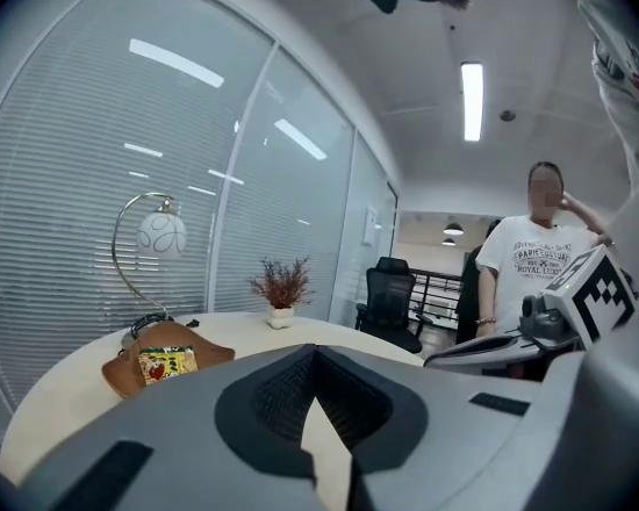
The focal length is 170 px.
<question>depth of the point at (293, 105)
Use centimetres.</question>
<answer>90.7 cm</answer>
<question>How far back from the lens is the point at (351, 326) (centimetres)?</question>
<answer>208.7 cm</answer>
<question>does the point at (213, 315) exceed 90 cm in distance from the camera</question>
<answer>No</answer>
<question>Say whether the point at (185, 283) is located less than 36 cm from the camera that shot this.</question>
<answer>No</answer>
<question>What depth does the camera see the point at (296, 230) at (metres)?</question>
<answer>1.100 m</answer>
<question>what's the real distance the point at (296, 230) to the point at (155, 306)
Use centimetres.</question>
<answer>84.8 cm</answer>
